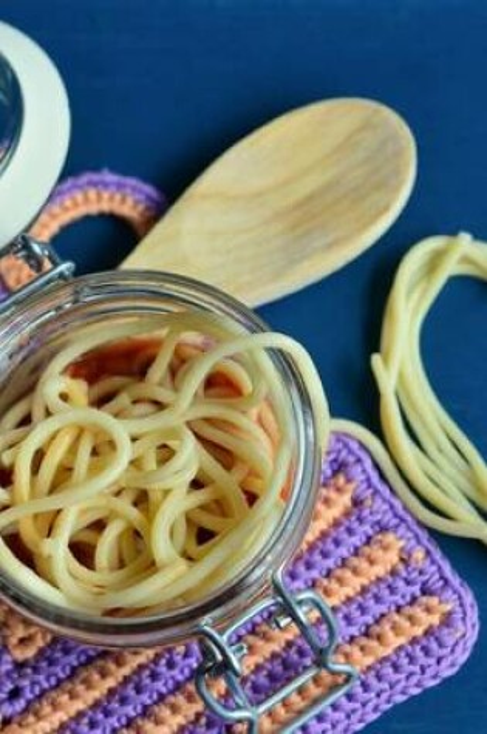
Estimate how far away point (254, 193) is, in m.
0.63
